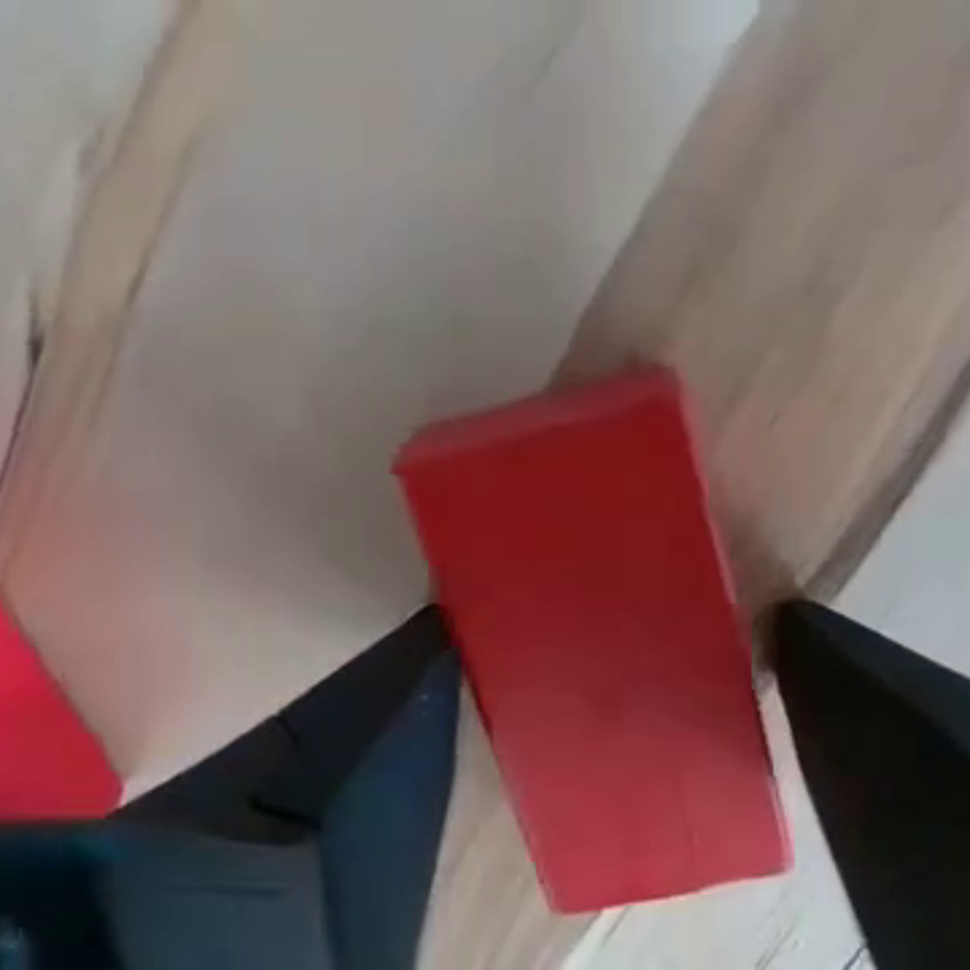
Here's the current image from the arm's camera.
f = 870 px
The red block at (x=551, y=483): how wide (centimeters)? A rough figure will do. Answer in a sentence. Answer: I'd say 3 centimeters.
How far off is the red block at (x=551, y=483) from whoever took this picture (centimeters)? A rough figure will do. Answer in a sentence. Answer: The red block at (x=551, y=483) sits about 9 centimeters away.
